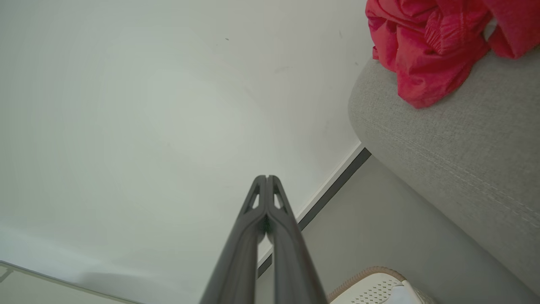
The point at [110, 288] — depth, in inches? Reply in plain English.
The estimated depth of the point at [110, 288] from the camera is 38.4 inches.
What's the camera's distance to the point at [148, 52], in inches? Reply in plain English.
From the viewpoint of this photo, the point at [148, 52] is 20.8 inches away.
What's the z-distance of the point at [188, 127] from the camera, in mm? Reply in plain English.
The depth of the point at [188, 127] is 635 millimeters.
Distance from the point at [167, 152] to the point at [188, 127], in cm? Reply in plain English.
A string stretched from the point at [188, 127] to the point at [167, 152] would measure 11.3 centimeters.
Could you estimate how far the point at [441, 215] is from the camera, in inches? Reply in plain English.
The point at [441, 215] is at a depth of 18.4 inches.
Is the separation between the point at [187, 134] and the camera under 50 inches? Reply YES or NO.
YES.
